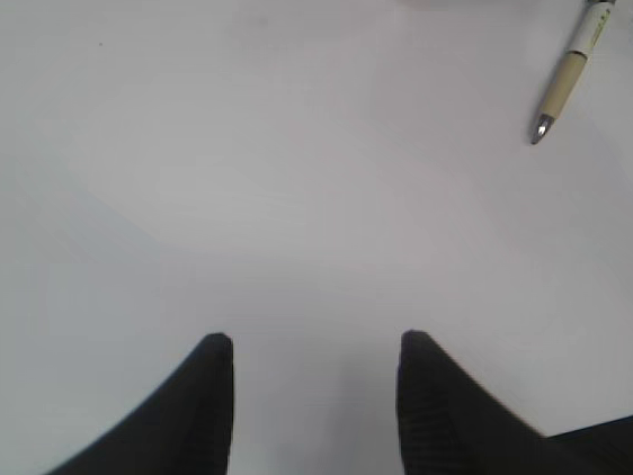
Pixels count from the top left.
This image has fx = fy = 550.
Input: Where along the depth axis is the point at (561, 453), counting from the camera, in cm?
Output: 7.7 centimeters
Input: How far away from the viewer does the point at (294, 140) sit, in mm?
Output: 305 millimeters
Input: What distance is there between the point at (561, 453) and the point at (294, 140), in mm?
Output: 247 millimeters
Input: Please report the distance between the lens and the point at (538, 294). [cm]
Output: 31.0 centimeters
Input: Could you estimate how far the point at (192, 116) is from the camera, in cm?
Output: 30.2 centimeters
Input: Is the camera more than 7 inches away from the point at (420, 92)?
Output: yes
